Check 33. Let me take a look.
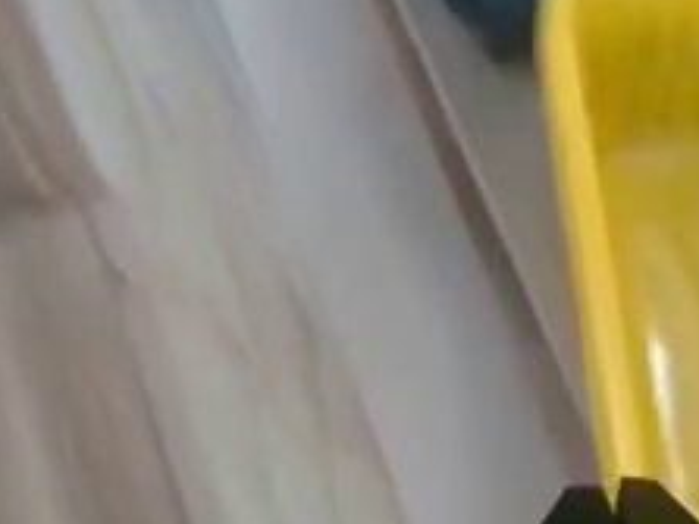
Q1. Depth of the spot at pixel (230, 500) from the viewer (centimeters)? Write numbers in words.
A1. twenty-seven centimetres

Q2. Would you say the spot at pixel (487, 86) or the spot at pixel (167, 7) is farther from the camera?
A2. the spot at pixel (167, 7)

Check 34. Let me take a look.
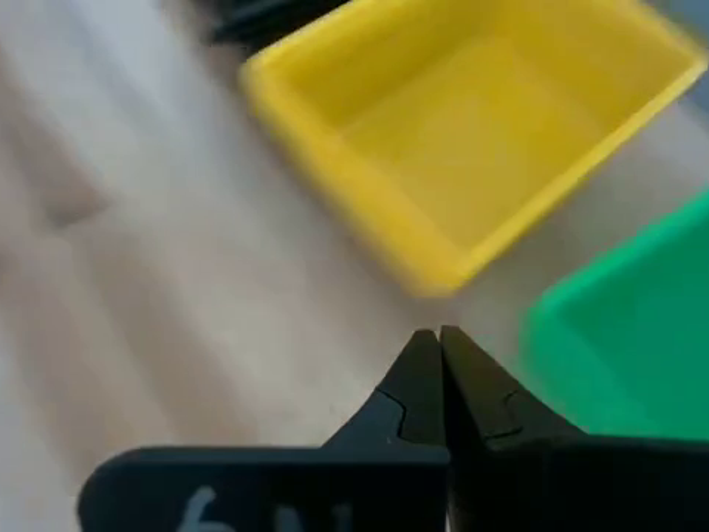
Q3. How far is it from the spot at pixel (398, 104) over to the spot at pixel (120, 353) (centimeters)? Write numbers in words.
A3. twenty centimetres

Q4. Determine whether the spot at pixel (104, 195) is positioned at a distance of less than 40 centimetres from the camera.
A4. yes

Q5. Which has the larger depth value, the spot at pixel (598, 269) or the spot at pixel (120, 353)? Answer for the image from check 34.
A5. the spot at pixel (120, 353)

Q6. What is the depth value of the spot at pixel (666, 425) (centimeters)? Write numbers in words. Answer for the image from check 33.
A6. twenty-one centimetres

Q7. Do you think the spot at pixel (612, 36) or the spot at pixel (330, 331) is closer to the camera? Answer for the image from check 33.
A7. the spot at pixel (612, 36)

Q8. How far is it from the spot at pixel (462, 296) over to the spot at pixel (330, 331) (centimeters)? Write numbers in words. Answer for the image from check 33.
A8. four centimetres

